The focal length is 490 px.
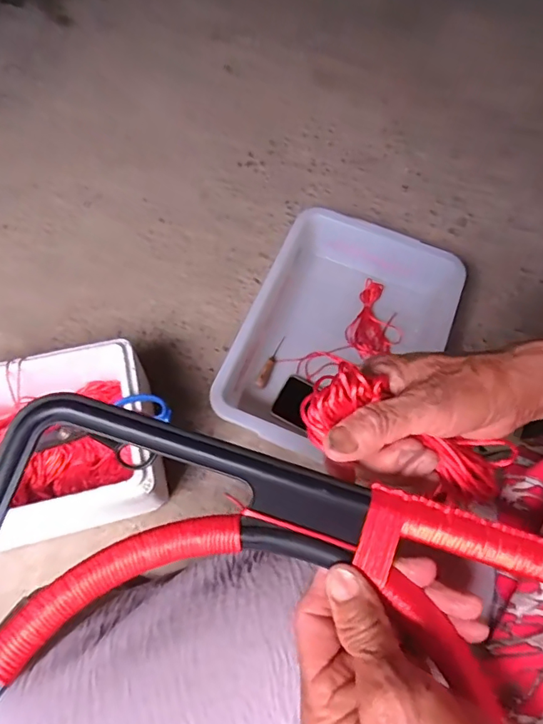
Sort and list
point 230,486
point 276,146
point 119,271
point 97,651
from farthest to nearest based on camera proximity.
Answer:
point 276,146, point 119,271, point 230,486, point 97,651

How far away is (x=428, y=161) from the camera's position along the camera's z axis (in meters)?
1.063

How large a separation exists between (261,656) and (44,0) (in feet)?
5.408

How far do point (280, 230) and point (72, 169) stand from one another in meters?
0.467

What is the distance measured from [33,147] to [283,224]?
58.2 centimetres

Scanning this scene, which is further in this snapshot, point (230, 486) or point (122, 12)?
point (122, 12)

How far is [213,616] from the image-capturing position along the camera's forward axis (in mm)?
254

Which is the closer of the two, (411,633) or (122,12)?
(411,633)

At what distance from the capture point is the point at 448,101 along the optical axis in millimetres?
1163

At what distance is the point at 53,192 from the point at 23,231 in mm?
112

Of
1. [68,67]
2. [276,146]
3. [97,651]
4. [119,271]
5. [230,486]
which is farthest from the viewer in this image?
[68,67]

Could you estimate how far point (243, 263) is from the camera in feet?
3.045

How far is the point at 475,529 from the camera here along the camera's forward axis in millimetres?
253

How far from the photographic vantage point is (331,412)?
0.271 metres

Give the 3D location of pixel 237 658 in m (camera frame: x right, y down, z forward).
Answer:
(-0.017, 0.149, 0.245)

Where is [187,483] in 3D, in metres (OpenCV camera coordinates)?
(-0.128, 0.186, 0.744)

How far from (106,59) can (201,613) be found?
1.363 m

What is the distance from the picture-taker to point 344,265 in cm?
90.5

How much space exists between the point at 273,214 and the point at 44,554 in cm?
72.5

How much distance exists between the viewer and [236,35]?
1249 millimetres

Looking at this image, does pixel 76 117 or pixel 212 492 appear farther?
pixel 76 117

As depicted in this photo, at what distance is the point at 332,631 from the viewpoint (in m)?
0.235

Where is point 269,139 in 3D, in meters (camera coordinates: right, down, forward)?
(-0.004, -0.498, 1.088)
